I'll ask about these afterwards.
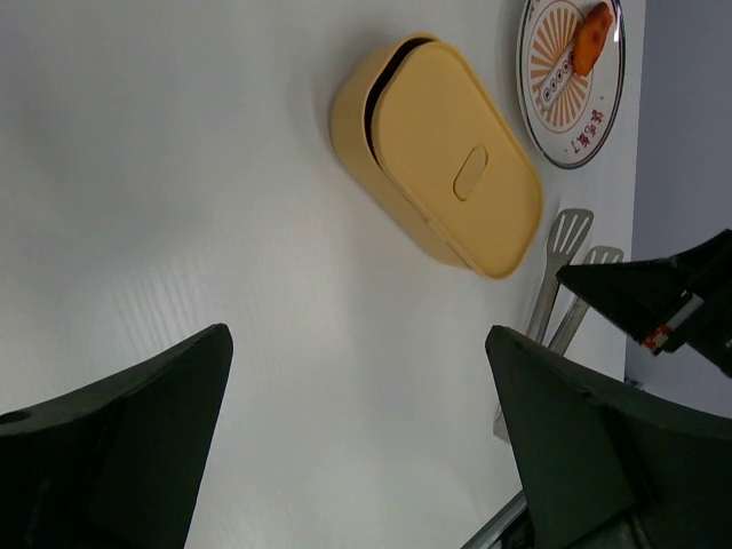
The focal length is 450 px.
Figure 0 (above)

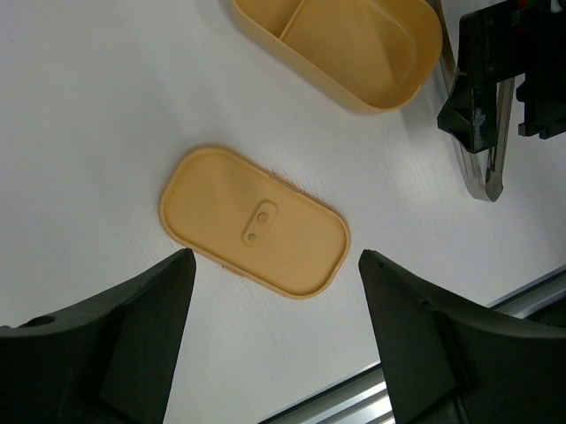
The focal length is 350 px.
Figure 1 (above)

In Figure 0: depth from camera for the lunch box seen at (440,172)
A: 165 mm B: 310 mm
B
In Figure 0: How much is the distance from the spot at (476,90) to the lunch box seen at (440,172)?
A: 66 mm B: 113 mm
A
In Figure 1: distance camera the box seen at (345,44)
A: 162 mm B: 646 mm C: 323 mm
C
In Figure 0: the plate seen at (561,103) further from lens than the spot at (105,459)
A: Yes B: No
A
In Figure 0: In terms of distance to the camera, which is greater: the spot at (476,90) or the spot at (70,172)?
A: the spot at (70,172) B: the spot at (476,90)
B
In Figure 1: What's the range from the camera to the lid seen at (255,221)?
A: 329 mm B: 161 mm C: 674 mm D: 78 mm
A
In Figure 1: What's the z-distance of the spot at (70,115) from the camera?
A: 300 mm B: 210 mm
A
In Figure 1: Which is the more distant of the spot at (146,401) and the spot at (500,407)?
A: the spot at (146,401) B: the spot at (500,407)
A
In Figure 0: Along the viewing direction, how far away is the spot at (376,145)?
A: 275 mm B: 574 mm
A
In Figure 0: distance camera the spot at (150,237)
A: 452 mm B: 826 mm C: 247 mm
C
